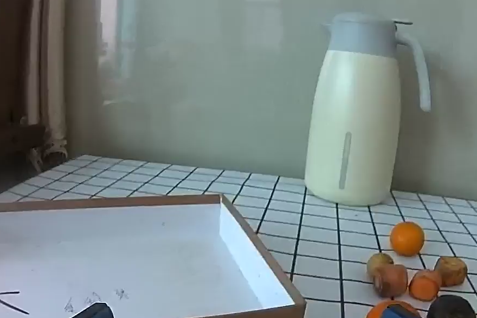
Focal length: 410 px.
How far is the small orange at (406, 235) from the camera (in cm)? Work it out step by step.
Physical size ≈ 3.8 cm
Opposite edges: (404, 256), (409, 221)
Size in the image = √((409 - 404)² + (256 - 221)²) = 35 px
Depth = focal length · physical size / size in the image = 410 · 3.8 / 35 = 44.5 cm
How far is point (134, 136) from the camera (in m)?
0.737
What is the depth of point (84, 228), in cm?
39.6
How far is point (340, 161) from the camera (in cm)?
54.1
